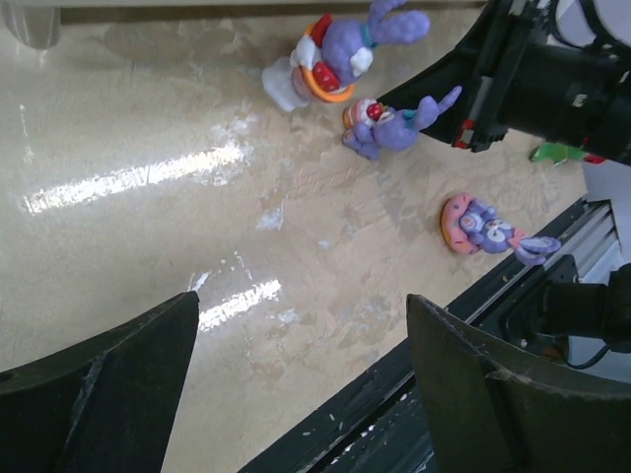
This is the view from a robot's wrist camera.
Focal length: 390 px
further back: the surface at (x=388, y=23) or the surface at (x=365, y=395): surface at (x=365, y=395)
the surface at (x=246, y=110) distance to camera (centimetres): 26.1
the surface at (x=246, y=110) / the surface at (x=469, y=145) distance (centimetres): 15.5
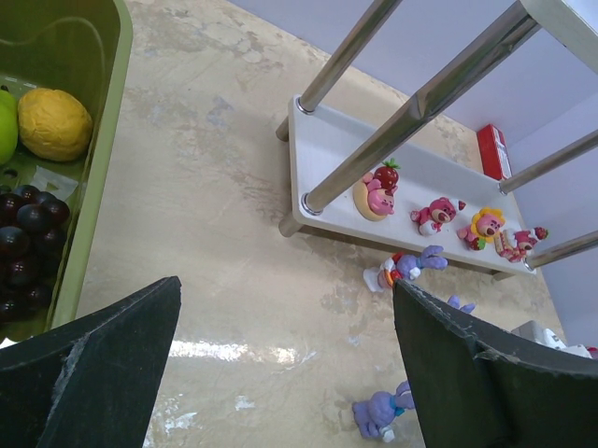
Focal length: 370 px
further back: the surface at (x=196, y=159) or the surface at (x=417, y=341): surface at (x=196, y=159)
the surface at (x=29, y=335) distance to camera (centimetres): 27.9
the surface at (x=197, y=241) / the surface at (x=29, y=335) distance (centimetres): 17.1
